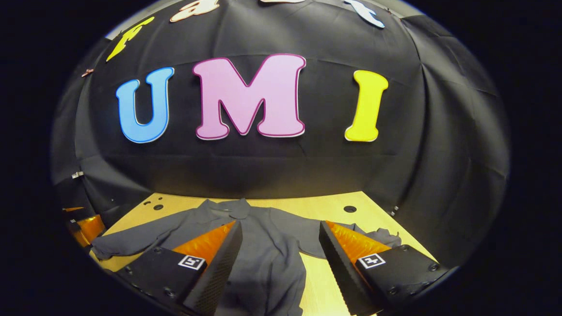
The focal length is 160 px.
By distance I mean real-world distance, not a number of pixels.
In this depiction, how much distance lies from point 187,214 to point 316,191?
0.547 metres

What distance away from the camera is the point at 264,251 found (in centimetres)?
34.1

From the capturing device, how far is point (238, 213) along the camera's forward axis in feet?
1.742

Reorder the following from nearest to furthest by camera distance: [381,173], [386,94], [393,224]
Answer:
[393,224], [386,94], [381,173]

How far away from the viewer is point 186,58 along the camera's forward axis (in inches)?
12.85

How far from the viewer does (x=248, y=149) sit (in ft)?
1.664

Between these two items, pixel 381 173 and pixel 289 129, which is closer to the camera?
pixel 289 129

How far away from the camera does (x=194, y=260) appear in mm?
63

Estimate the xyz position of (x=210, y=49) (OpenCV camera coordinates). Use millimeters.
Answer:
(-217, -383, 328)

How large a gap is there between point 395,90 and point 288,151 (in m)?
0.549

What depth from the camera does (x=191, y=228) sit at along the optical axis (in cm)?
41.4

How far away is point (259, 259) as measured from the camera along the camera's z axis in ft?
1.030

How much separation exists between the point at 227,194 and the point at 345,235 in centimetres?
59.4

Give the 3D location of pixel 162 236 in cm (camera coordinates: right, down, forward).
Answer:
(-37.7, 28.4, 32.1)

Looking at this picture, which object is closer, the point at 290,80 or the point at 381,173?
the point at 290,80

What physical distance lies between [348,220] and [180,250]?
1.793 ft

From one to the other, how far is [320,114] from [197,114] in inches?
15.48

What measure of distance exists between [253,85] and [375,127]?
1.545 feet

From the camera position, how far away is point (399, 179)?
64.7 cm

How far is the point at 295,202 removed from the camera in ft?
2.055

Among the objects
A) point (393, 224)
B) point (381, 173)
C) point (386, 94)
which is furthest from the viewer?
point (381, 173)

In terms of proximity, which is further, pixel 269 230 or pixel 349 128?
pixel 349 128

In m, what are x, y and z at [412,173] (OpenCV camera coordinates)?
(0.743, 0.101, 0.635)
